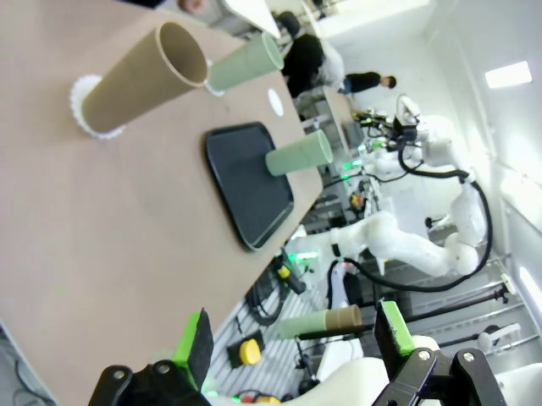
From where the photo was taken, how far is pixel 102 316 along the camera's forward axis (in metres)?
0.300

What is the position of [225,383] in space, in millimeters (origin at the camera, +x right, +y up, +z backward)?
(-104, -408, -636)

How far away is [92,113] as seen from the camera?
32.8 centimetres

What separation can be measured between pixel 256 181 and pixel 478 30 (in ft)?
11.434

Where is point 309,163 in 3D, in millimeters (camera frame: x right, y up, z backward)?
(98, 111, -766)

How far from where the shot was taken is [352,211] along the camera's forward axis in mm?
2558

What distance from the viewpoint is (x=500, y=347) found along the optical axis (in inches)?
98.28

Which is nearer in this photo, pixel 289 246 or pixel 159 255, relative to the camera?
pixel 159 255

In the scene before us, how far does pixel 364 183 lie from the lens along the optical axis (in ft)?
9.162

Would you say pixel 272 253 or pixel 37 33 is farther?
pixel 272 253

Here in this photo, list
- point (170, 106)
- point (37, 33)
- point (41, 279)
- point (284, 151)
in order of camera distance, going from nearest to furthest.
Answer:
point (41, 279)
point (37, 33)
point (170, 106)
point (284, 151)

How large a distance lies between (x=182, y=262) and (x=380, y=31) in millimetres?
4387

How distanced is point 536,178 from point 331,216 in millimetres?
2328

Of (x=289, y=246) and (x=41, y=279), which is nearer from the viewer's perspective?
(x=41, y=279)

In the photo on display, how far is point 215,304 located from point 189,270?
0.076 meters

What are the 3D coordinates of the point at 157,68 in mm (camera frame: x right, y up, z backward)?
(-112, 138, -273)

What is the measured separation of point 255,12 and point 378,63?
3.980 metres

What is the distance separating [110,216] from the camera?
350mm

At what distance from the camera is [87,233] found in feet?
1.031

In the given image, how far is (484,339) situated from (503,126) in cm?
290.9

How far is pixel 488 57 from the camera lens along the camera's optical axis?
252.8 cm

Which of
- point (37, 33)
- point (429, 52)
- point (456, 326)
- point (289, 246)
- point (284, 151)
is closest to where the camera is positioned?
point (37, 33)

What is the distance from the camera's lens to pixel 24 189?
0.821ft
